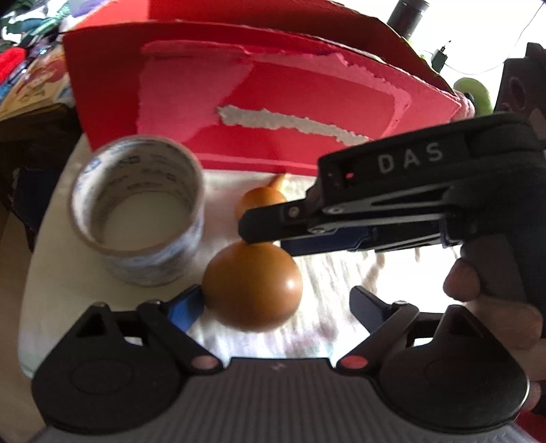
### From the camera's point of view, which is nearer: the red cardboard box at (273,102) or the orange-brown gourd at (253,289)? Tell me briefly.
The orange-brown gourd, it seems.

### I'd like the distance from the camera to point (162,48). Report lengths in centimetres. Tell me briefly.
Maybe 10.5 cm.

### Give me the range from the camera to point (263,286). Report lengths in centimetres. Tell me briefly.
About 11.6 cm.

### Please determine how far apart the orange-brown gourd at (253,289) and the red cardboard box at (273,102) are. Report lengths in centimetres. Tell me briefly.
Looks like 12.1 cm.

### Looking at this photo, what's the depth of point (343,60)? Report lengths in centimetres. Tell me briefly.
About 13.1 cm.

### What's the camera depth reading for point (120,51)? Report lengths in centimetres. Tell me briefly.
Estimated at 9.9 cm.

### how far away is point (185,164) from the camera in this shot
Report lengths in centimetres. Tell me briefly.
Roughly 15.1 cm.

